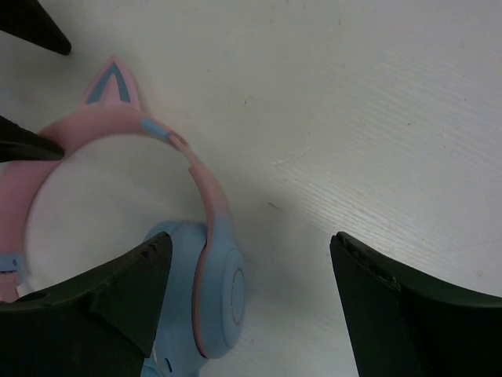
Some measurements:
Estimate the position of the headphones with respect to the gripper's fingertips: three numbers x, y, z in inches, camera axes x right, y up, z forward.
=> (-1.0, -2.0, 0.7)
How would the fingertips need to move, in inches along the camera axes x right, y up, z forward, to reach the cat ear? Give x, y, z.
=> (-4.1, 4.1, 3.5)
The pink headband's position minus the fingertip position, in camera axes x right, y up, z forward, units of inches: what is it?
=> (-4.1, 3.4, 3.5)
